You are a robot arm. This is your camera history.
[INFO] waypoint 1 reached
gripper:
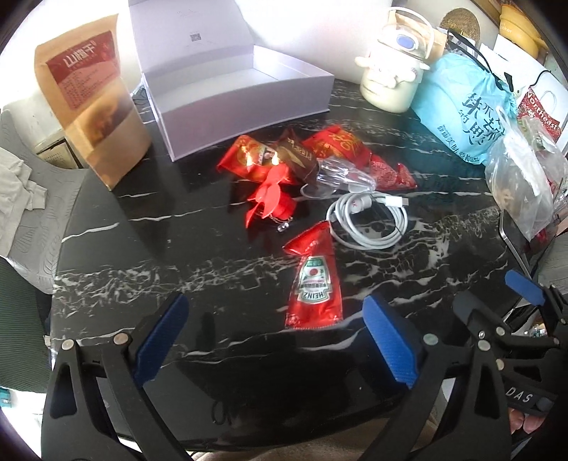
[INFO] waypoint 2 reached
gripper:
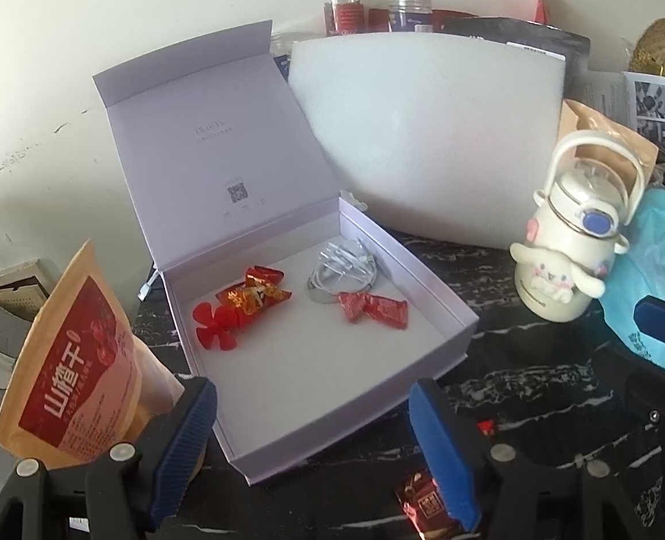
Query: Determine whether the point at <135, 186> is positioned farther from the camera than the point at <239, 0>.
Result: Nope.
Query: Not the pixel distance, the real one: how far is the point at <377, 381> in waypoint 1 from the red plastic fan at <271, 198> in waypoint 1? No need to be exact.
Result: 15 cm.
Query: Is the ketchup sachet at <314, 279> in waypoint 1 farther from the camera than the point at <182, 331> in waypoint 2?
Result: Nope.
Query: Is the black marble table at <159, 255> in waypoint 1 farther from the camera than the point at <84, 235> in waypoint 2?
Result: Nope.
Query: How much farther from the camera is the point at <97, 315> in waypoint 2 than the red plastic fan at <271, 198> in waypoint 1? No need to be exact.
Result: 4 cm.
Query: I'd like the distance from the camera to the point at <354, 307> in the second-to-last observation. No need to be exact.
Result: 14 cm.
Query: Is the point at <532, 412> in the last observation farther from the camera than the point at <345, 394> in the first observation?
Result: Yep.
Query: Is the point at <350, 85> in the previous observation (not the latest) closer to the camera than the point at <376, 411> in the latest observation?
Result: Nope.
